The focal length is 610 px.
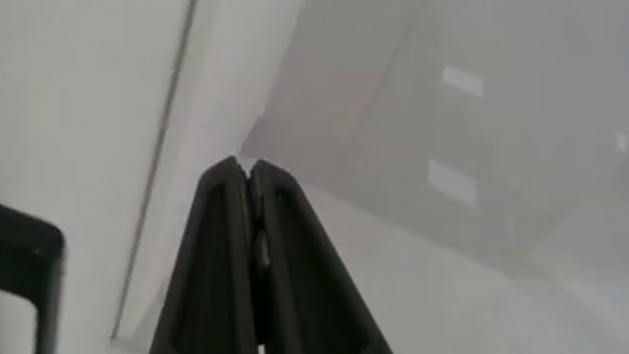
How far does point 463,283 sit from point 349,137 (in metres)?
0.346

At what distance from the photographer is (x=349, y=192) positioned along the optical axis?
1223mm

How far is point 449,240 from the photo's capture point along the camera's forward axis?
3.911 ft

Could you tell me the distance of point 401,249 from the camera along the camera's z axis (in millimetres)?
1152

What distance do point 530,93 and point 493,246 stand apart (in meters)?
0.295

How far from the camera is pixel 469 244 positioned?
1197 millimetres

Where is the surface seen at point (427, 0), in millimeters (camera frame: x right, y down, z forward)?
(178, -281, 1033)

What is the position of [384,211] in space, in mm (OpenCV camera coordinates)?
(132, 70, 1202)

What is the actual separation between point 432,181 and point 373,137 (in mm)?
150

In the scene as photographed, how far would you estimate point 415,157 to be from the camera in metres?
1.228

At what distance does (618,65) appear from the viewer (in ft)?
3.403

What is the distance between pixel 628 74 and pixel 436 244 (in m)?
0.409

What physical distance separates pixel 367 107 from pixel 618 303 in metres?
0.574

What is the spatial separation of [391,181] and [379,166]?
40 millimetres

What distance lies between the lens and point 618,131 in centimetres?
110.5

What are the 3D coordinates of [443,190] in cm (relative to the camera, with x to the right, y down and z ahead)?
(25.1, 3.2, 125.8)

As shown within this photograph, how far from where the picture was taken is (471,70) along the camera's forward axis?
3.584 ft

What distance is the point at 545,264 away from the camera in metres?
1.220
